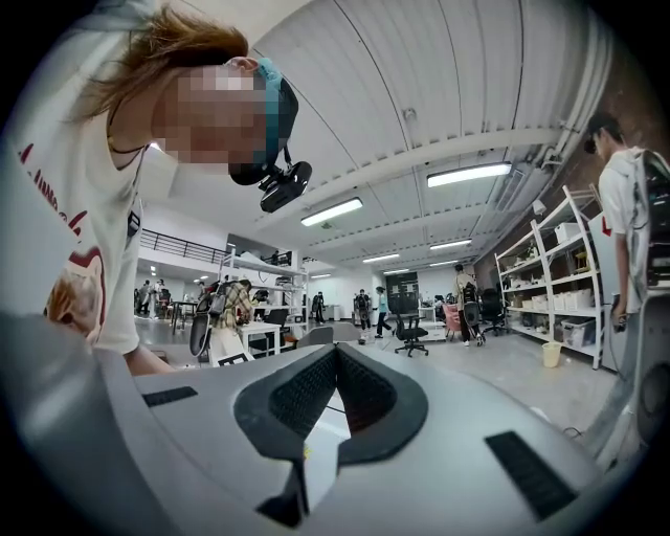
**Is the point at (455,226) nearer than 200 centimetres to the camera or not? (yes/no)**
No

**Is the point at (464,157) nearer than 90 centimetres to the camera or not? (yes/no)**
No

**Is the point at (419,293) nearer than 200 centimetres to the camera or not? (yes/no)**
No

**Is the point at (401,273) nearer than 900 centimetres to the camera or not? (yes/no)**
Yes

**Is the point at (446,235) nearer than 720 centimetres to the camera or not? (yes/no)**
Yes

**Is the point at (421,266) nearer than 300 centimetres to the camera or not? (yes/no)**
No

